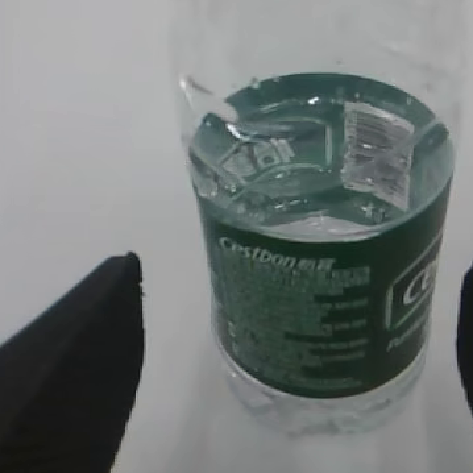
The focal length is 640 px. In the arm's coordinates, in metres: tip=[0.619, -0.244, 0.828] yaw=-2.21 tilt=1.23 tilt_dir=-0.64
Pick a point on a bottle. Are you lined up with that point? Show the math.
Bottle: at (320, 247)
Going straight down, the gripper lands at: (296, 341)
Error right in the picture ≈ 0.005 m
Error up in the picture ≈ 0.005 m
Picture right, in the arm's axes = (cos(yaw), sin(yaw)) = (cos(-2.21), sin(-2.21)) = (-0.597, -0.803)
Picture up, in the arm's axes = (-sin(yaw), cos(yaw)) = (0.803, -0.597)
Move = error right · picture right + error up · picture up = 0.005 · (-0.597, -0.803) + 0.005 · (0.803, -0.597) = (0.001, -0.007) m
Goal = tip + move = (0.619, -0.244) + (0.001, -0.007) = (0.620, -0.251) m
Distance to move = √(0.001² + (-0.007)²) = 0.007 m
Lined up (within 0.02 m)? 0.007 < 0.02, so yes
